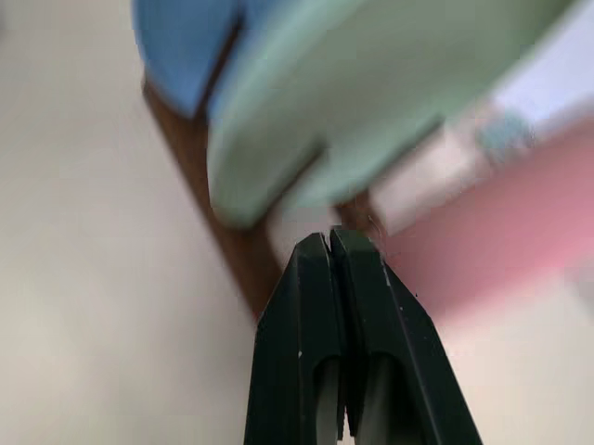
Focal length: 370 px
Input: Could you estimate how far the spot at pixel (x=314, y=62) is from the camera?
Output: Approximately 9.2 centimetres.
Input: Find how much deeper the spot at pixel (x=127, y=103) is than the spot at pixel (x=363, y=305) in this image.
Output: Approximately 17.0 centimetres.
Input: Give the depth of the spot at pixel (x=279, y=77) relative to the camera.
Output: Approximately 8.8 centimetres.
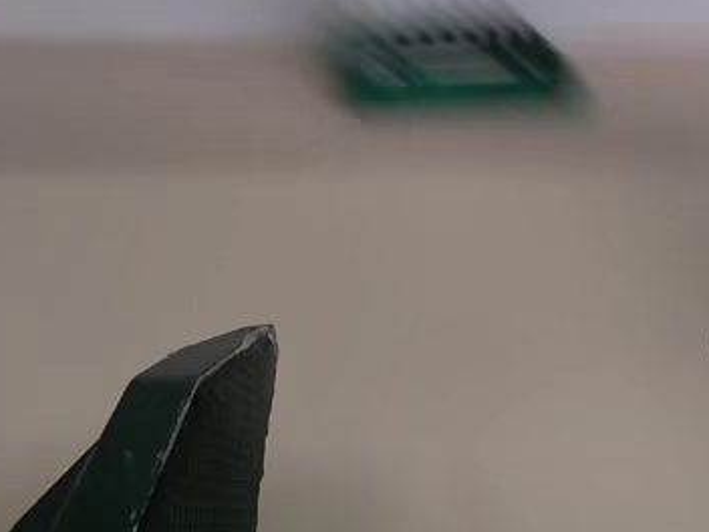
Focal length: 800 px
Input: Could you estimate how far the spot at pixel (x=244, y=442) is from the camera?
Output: Approximately 9.0 centimetres.
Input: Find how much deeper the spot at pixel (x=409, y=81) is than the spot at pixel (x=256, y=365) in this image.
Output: Approximately 41.7 centimetres.
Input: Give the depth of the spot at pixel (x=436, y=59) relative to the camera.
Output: Approximately 53.3 centimetres.
